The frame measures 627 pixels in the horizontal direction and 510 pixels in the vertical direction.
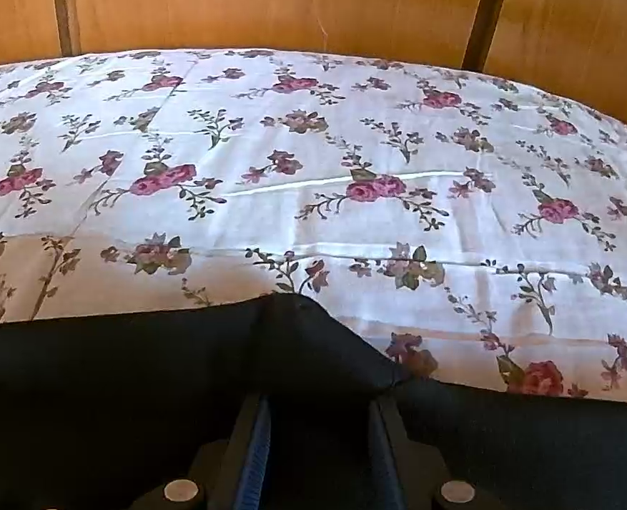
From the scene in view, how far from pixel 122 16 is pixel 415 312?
37.5cm

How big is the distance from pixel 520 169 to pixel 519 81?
20.0cm

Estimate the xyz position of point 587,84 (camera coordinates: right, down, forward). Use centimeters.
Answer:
(27.9, -18.1, 36.3)

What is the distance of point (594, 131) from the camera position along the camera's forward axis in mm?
304

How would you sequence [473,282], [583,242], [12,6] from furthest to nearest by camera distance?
[12,6]
[583,242]
[473,282]

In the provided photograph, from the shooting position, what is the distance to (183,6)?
337 millimetres

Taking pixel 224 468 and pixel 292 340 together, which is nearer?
pixel 224 468

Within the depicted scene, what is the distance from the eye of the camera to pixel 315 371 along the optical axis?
11.0 centimetres

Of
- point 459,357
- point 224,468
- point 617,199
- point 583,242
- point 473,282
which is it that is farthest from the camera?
point 617,199

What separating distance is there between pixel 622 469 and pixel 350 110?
9.28 inches

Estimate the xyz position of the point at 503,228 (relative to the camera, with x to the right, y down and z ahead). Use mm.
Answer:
(91, -14, 196)

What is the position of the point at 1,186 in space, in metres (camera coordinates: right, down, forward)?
(-0.169, -0.041, 0.193)

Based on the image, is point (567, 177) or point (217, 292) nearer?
point (217, 292)

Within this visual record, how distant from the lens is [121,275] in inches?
6.25

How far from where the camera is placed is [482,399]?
108 mm

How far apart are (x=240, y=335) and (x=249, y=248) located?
66 mm

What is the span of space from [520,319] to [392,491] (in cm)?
11.0

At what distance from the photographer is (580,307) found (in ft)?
0.543

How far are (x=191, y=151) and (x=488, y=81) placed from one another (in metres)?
0.252

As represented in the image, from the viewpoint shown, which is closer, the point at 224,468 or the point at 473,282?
the point at 224,468

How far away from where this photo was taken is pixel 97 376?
4.04 inches

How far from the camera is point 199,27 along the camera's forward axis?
353mm

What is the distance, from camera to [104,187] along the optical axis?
194 millimetres
